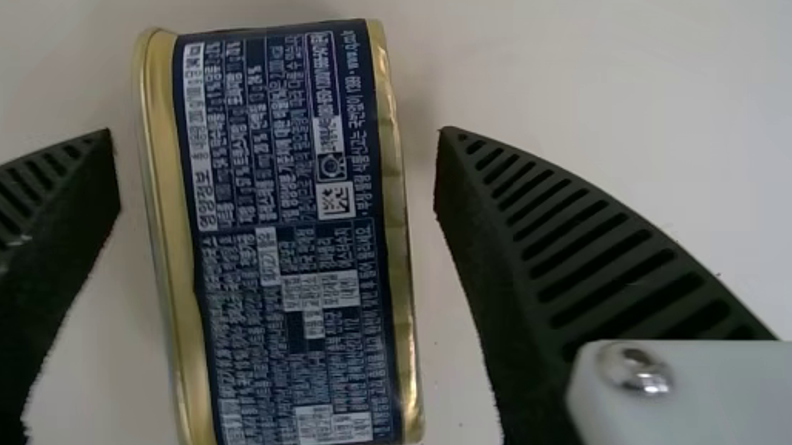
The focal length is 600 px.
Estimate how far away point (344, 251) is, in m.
0.13
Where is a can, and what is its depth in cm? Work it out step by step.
Location: (293, 251)
Edge pixels: (155, 253), (408, 228)
Apparent size = √((408 − 155)² + (253 − 228)²) = 254 px
True size ≈ 5.5 cm
Depth = focal length × true size / apparent size = 600 × 5.5 / 254 = 13.0 cm
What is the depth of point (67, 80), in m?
0.18
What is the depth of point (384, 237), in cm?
12.9
